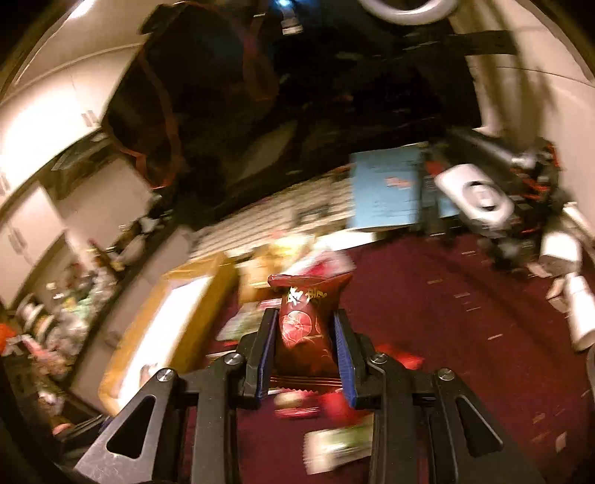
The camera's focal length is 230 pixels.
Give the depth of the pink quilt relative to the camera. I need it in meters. This photo doesn't show any pink quilt.
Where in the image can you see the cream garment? I can't spot any cream garment.
